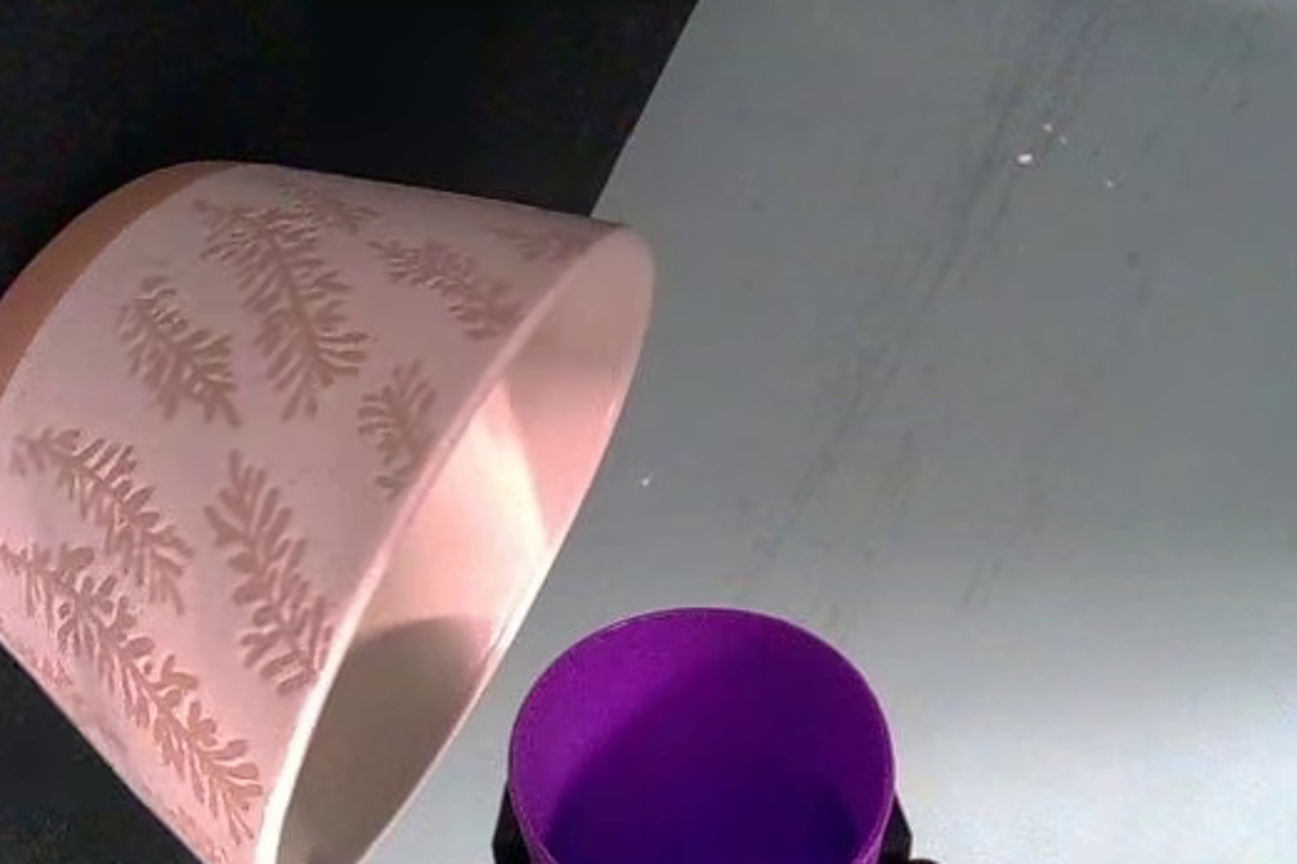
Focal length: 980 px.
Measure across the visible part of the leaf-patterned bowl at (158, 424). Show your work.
Real size ≈ 9.8 cm
Edge pixels: (109, 762), (397, 188)
Size in pixels = sqrt((397 - 109)^2 + (762 - 188)^2) = 642 px
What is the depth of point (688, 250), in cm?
71.2
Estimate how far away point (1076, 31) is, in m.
0.691
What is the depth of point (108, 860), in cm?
27.4
